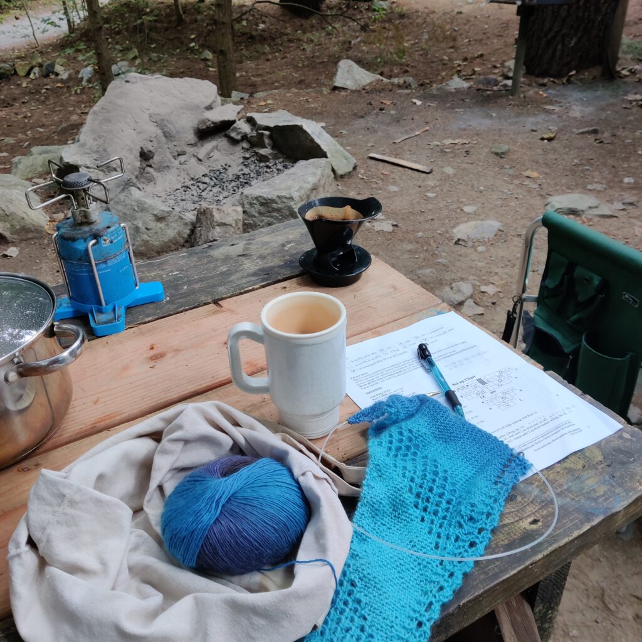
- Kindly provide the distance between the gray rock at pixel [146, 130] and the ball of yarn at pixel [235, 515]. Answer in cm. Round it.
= 200
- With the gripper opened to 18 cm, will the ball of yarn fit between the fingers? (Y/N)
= Y
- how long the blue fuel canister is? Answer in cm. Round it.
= 20
